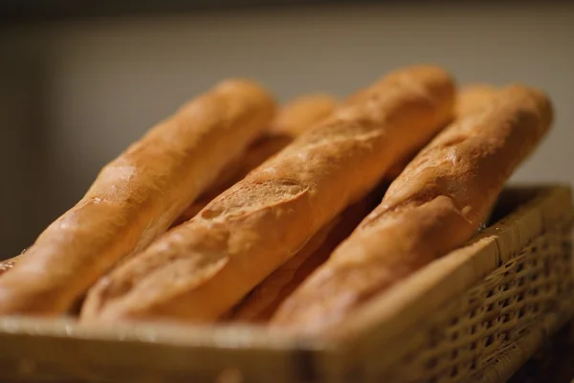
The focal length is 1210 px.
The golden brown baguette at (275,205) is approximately 55 mm in width.
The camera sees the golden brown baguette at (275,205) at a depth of 772 mm.
